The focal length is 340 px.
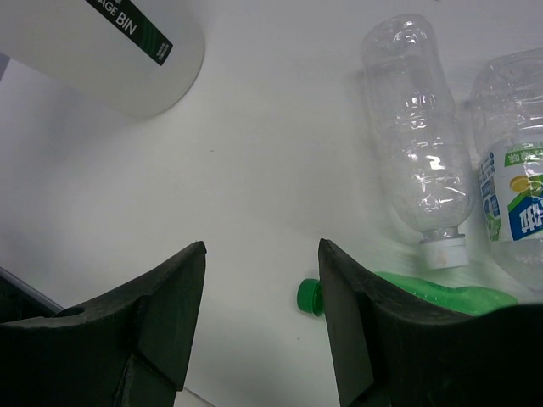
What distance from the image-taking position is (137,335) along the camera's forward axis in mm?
75

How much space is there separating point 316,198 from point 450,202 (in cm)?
12.3

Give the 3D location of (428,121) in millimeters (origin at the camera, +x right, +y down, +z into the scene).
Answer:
(120, -65, 257)

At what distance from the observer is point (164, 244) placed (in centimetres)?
37.9

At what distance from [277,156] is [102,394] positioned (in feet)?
0.996

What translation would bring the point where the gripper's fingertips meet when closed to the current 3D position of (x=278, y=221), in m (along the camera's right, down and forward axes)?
(0.011, -0.004, 0.189)

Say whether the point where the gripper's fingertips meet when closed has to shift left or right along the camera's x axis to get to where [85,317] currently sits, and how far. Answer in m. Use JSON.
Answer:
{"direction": "left", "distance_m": 0.034}

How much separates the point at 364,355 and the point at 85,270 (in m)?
0.423

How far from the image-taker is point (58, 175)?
1.524 ft

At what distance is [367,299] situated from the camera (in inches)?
3.24

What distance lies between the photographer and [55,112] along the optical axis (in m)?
0.495

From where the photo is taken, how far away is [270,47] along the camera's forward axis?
385 mm

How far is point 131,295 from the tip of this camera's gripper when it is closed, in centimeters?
7.0

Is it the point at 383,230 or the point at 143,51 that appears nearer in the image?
the point at 383,230

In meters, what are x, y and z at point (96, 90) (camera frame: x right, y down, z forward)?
(-0.188, -0.123, 0.353)

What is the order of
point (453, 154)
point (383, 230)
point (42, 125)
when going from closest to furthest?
1. point (453, 154)
2. point (383, 230)
3. point (42, 125)

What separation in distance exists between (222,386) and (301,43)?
1.205ft

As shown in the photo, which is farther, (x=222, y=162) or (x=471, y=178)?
(x=222, y=162)

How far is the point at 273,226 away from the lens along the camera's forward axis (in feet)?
1.110

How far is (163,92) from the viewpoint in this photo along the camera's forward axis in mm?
389

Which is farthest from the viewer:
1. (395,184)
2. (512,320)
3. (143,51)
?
(143,51)

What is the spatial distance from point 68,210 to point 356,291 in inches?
18.20

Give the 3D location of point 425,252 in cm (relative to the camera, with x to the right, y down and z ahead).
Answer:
(11.5, 3.5, 25.2)

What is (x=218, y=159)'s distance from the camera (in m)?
0.377

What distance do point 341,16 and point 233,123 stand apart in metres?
0.164

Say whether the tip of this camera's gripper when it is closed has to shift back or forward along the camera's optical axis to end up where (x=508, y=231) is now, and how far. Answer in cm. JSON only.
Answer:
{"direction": "forward", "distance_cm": 7.3}

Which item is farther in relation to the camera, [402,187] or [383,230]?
[383,230]
